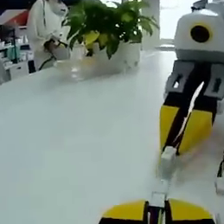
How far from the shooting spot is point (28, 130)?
0.312m

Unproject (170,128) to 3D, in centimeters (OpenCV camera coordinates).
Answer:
(5.6, 1.6, 16.8)

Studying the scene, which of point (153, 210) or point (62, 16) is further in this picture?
point (62, 16)

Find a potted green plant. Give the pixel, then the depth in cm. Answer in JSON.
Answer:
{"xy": [107, 25], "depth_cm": 59.7}

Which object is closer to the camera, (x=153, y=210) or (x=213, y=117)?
(x=153, y=210)

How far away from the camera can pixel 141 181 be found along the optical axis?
0.564ft

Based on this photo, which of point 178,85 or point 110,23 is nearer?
point 178,85

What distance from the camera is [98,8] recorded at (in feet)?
1.929

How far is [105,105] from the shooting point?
384 millimetres

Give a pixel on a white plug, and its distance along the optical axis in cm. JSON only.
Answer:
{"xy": [167, 154], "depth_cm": 15.3}

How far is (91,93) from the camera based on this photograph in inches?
18.72

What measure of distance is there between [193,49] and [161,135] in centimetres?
11.3

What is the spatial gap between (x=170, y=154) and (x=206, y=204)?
0.185ft

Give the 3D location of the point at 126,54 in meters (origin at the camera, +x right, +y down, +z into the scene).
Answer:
(0.048, -0.212, 0.660)

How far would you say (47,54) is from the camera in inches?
53.04

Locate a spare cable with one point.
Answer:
[222,164]

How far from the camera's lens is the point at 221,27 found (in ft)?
0.533

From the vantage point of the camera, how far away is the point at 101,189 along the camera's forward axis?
0.169 m

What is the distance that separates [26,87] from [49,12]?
3.242 ft

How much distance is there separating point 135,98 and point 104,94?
87 mm
